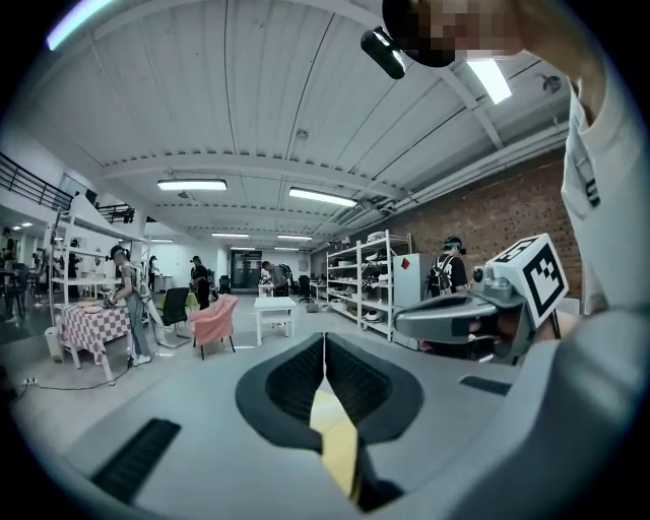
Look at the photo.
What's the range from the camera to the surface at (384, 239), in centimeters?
269.1 cm
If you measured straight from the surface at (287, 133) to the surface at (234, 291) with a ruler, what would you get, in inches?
232.7 in
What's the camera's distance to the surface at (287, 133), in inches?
60.3 in
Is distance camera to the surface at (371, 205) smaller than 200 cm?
No
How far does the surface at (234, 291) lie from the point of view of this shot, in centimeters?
558.7 cm
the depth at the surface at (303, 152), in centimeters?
189.8 cm
